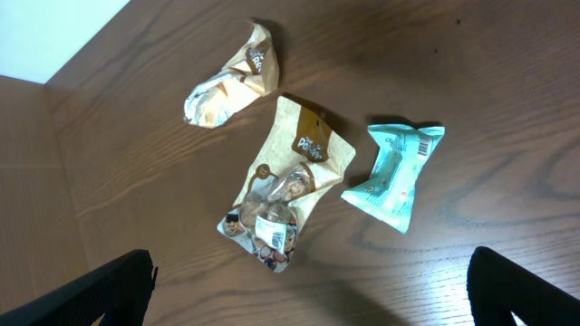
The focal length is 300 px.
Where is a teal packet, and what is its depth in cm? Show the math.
Location: (383, 196)
Edges: (373, 215), (407, 126)
Size in the image = sqrt((407 - 373)**2 + (215 - 126)**2) = 95 px
Actual size ~ 11.2 cm
Depth = focal length * actual size / size in the image = 300 * 11.2 / 95 = 35.4 cm
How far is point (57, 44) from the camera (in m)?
0.616
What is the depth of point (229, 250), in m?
0.475
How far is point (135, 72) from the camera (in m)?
0.569
